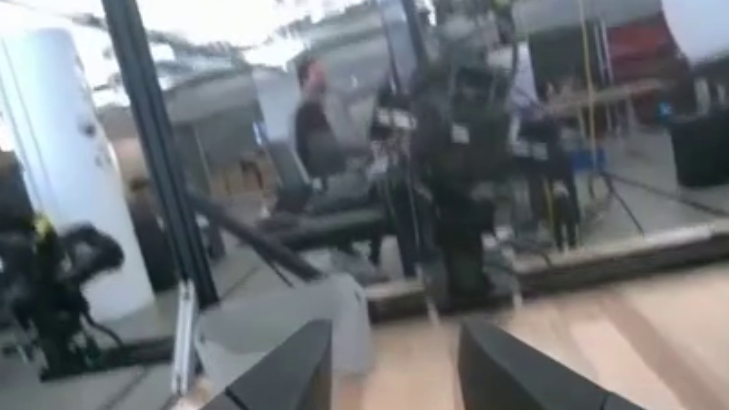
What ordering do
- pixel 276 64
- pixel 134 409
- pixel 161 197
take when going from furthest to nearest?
pixel 276 64 > pixel 161 197 > pixel 134 409

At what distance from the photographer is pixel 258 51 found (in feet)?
15.818

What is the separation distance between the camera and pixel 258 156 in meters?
4.923

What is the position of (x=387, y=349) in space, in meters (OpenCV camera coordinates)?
(0.026, 0.171, 0.686)

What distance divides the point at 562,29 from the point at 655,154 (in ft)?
3.947

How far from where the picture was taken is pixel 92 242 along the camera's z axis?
0.847 metres

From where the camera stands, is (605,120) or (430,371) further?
(605,120)

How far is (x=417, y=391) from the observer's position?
0.569 meters

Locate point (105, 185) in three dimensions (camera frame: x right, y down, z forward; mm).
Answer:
(-1715, -129, 3807)

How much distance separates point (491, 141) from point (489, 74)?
0.074m

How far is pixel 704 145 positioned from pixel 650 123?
0.427 metres

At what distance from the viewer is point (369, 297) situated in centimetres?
83.3

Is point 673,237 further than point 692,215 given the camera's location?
No

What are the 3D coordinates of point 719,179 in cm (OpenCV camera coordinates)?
(267.6, -18.5, 451.7)

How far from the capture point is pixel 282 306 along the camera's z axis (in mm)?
740

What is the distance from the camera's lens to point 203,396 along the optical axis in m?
0.664

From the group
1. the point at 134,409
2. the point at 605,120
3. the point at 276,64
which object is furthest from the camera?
the point at 276,64

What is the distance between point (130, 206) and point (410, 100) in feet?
12.306

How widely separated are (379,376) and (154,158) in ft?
1.326

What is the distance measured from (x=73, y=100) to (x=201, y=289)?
3.498m

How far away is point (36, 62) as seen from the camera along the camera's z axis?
12.148 feet

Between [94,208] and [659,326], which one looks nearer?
[659,326]

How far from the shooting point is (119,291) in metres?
3.678
